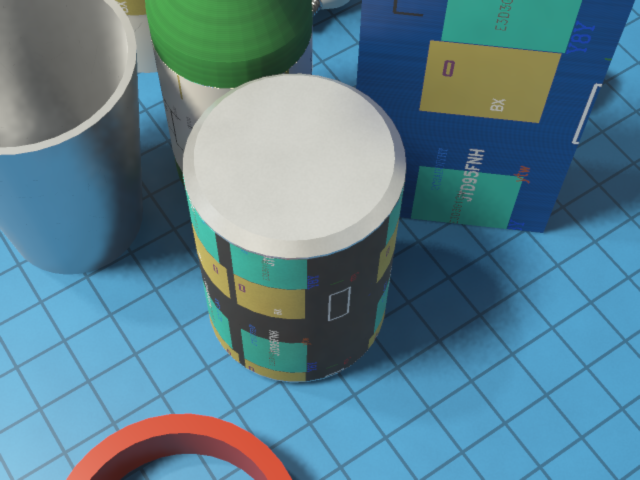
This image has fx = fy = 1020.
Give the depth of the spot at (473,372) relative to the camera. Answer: roughly 41.4cm
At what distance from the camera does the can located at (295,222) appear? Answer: roughly 32.0cm
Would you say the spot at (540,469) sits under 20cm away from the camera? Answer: no
